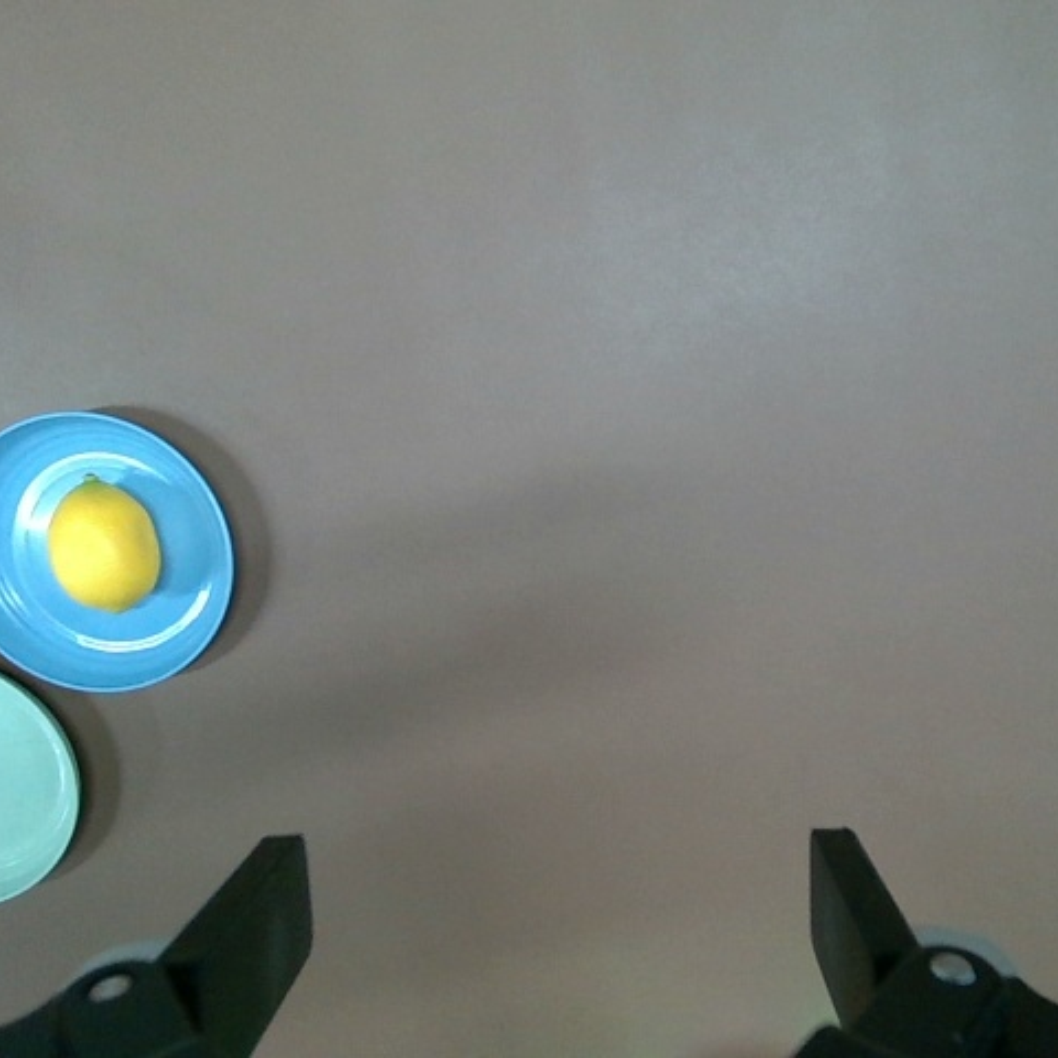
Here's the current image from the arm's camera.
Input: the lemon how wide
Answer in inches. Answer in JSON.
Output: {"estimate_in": 3.0}
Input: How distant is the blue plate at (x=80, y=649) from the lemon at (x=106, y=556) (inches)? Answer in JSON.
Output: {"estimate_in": 4.2}
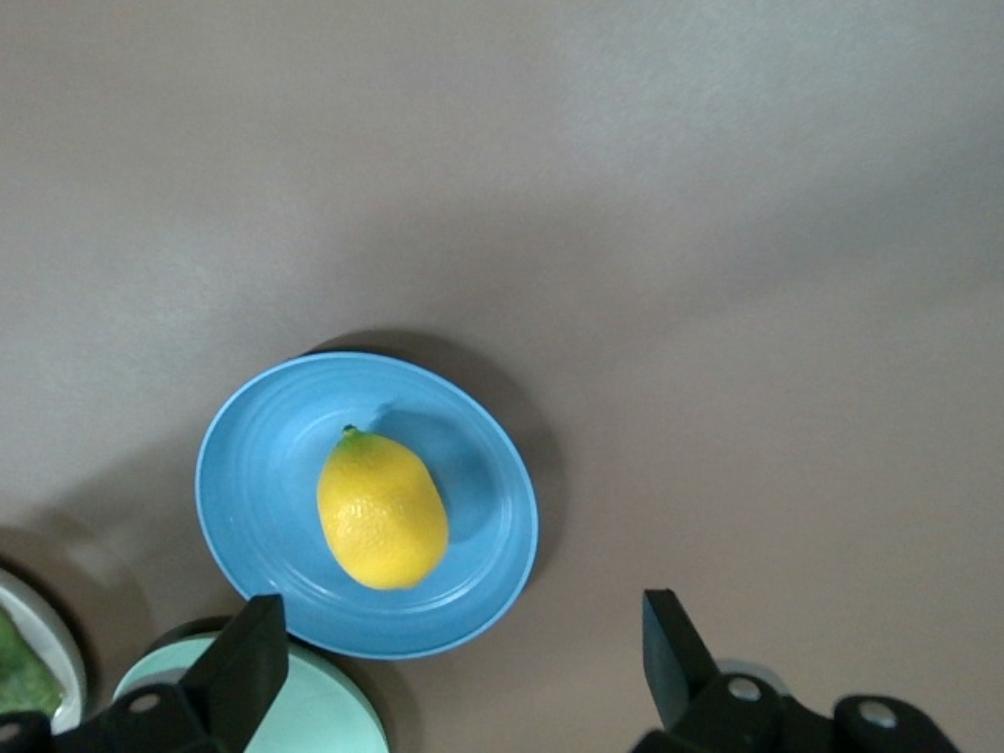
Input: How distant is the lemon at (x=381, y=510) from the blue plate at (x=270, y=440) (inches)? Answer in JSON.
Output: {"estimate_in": 3.8}
